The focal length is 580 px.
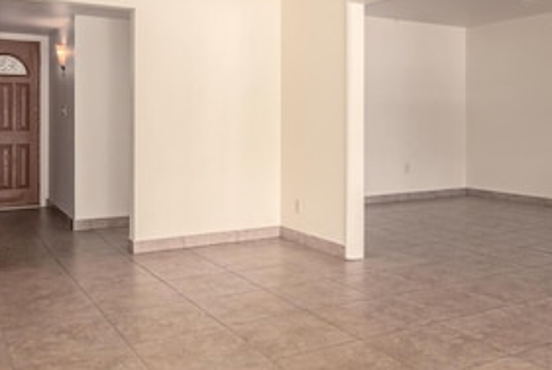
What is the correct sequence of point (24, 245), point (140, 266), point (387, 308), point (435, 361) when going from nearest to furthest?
point (435, 361)
point (387, 308)
point (140, 266)
point (24, 245)

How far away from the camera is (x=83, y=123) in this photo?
6766 millimetres

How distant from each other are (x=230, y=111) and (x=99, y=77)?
1.95 metres

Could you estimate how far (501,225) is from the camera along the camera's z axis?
6.97 meters

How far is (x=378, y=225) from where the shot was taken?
23.0ft

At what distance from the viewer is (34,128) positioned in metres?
8.43

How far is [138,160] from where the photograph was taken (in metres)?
5.44

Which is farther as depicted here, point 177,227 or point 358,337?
point 177,227

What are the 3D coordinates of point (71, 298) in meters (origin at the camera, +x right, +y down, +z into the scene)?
(-1.40, 0.76, 4.19)

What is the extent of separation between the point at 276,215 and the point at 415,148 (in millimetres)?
3777

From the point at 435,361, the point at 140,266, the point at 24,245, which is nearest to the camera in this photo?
the point at 435,361

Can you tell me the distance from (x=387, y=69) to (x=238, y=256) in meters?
4.60

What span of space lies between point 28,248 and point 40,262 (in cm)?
64

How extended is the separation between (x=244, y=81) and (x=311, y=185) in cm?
125

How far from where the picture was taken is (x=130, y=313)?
383 cm

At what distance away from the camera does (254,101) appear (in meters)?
5.91

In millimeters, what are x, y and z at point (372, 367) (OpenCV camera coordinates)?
(477, 879, 2992)

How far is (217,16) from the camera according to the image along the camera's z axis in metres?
5.62

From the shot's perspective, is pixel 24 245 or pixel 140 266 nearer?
pixel 140 266

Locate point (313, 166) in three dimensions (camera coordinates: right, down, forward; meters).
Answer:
(0.36, -0.19, 5.58)

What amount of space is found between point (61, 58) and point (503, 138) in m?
6.57

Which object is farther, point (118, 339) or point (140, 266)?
point (140, 266)

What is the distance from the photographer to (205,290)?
4342 millimetres
